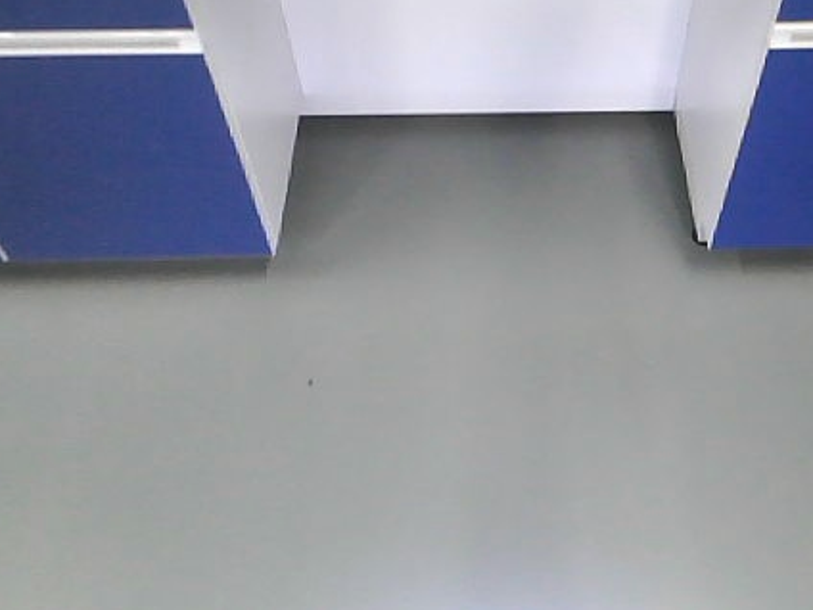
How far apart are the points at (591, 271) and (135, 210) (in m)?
0.695
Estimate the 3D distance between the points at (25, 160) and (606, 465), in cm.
89.4
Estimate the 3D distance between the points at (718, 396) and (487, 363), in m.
0.346
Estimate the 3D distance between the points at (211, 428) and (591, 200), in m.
0.703
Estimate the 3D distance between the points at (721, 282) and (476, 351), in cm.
40.9
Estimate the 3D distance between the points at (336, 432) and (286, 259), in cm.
31.6
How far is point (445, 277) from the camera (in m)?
1.527
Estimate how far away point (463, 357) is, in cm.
142.9
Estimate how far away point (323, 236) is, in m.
1.577
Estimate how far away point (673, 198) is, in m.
1.624
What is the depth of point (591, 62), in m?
1.604
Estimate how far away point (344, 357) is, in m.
1.442
